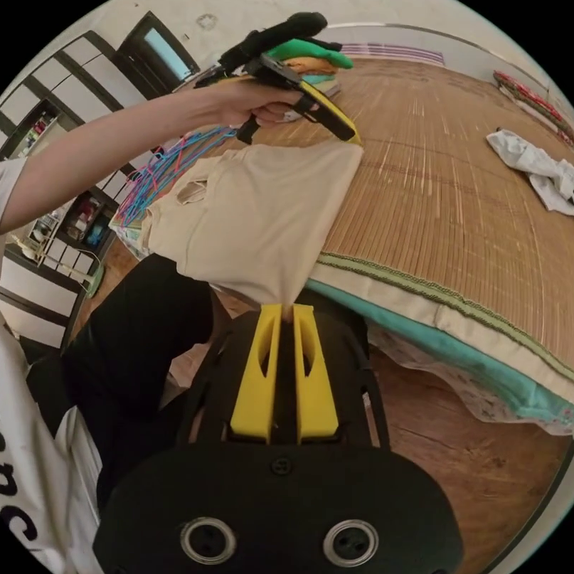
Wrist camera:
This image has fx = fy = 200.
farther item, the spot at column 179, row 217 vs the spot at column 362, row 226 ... spot at column 179, row 217
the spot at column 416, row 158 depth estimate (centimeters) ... 28.6
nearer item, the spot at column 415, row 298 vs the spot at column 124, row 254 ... spot at column 415, row 298
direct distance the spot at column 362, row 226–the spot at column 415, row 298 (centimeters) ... 11.3
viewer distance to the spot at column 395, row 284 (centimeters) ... 20.1
